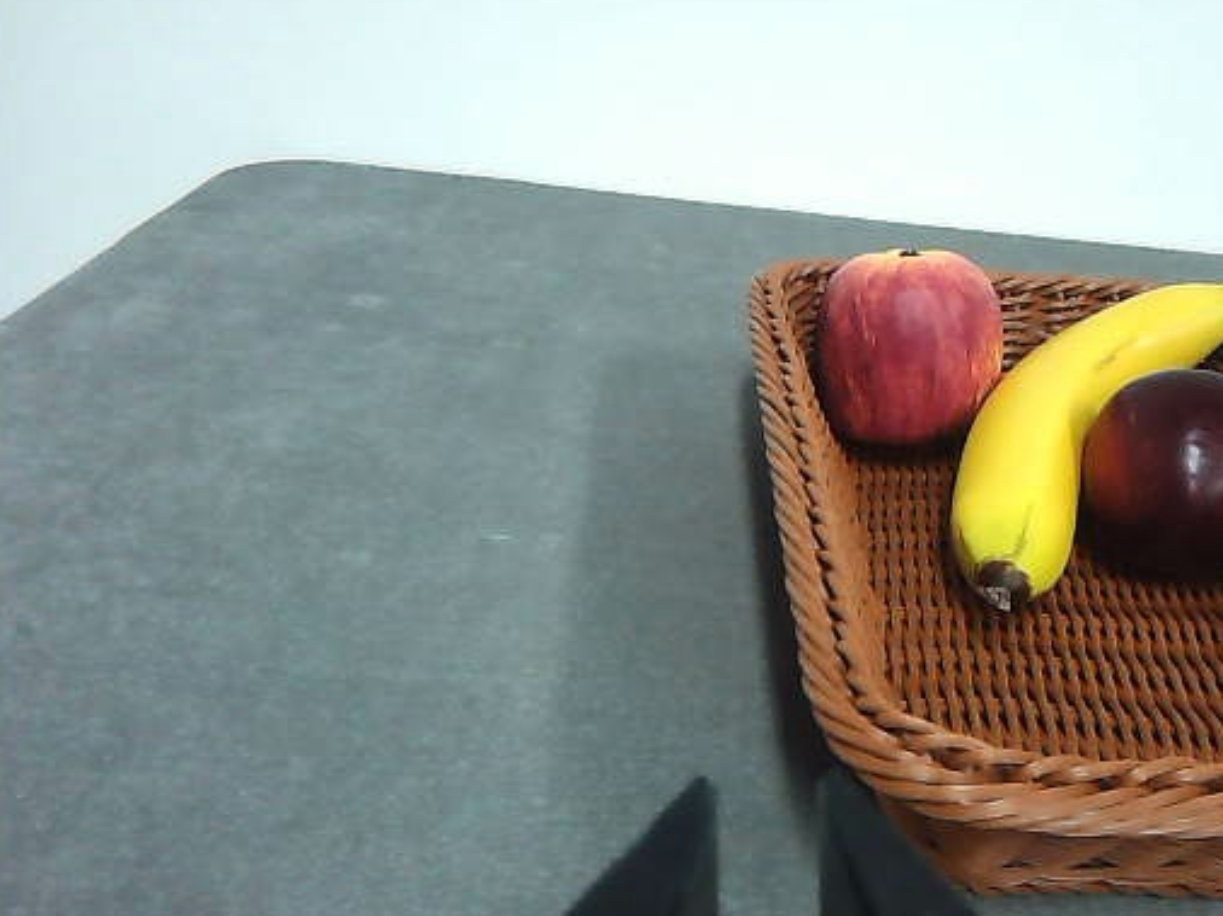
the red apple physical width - 2.6 inches.
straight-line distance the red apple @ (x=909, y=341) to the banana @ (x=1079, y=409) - 2.4 inches.
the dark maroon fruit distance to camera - 13.2 inches.
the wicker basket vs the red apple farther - The red apple.
